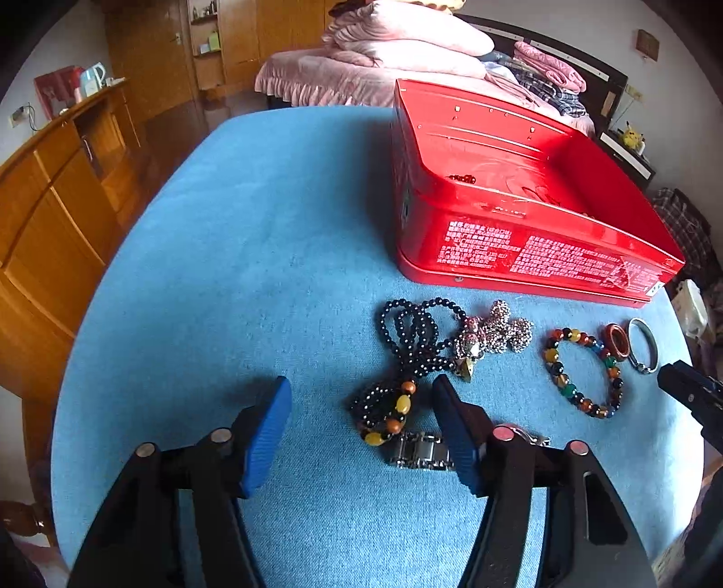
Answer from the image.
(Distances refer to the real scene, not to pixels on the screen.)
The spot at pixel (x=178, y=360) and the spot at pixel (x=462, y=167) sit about 0.279 meters from each other.
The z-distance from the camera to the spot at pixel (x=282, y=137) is 0.256 meters.
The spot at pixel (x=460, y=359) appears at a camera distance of 0.127 meters.
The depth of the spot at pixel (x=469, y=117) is 0.245 meters.
